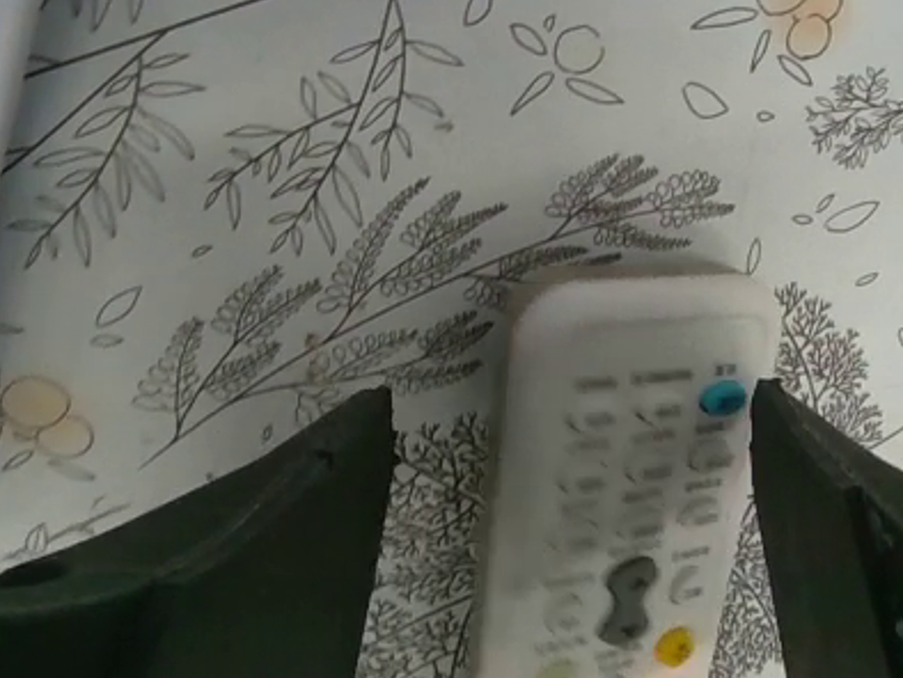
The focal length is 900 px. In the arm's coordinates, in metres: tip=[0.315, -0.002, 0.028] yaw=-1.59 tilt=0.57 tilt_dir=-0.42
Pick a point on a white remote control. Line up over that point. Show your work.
White remote control: pixel (617, 489)
Where the gripper would land: (572, 409)
Gap right in the image: about 0.006 m
Gap up in the image: about -0.015 m
Image right, in the arm's axes = (cos(yaw), sin(yaw)) = (cos(-1.59), sin(-1.59)) = (-0.019, -1.000)
Image up, in the arm's axes = (-sin(yaw), cos(yaw)) = (1.000, -0.019)
Move = gap right * image right + gap up * image up = 0.006 * (-0.019, -1.000) + (-0.015) * (1.000, -0.019) = (-0.015, -0.006) m
Target = tip + move = (0.315, -0.002) + (-0.015, -0.006) = (0.300, -0.008) m
Distance to move = sqrt((-0.015)^2 + (-0.006)^2) = 0.016 m
Lined up to begin with (within 0.02 m)? 0.016 < 0.02, so yes
